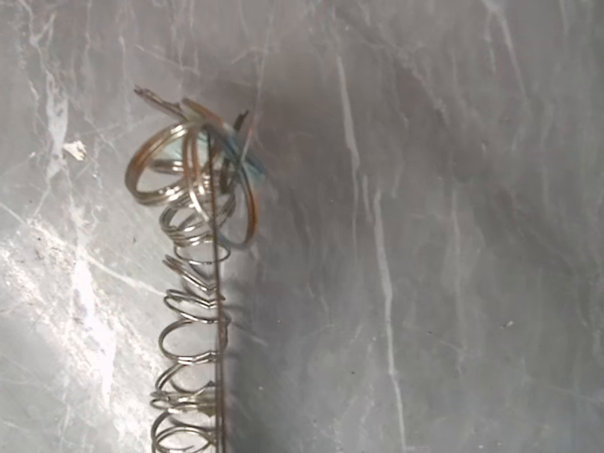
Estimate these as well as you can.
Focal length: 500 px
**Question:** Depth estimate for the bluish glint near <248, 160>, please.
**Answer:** The bluish glint near <248, 160> sits about 0.167 m away.

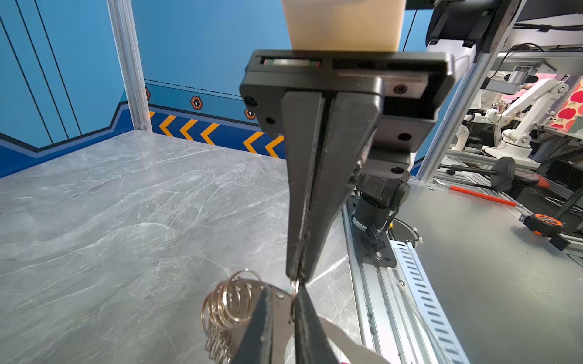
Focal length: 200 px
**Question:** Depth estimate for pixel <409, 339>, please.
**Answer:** Pixel <409, 339> sits about 0.267 m away.

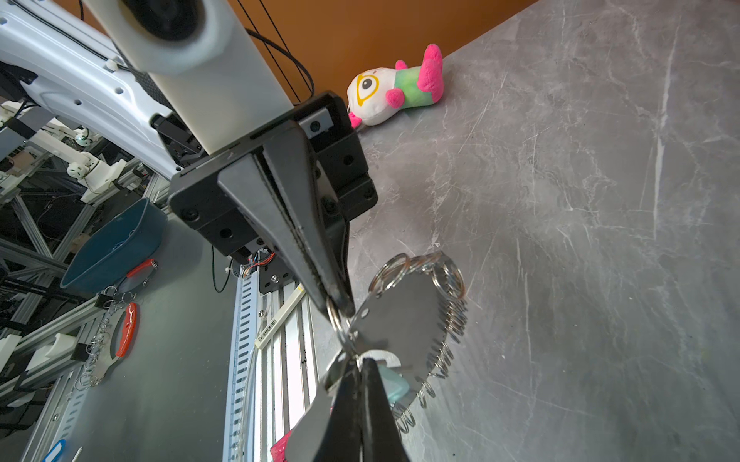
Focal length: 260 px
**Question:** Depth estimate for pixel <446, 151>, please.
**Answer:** Pixel <446, 151> sits about 0.423 m away.

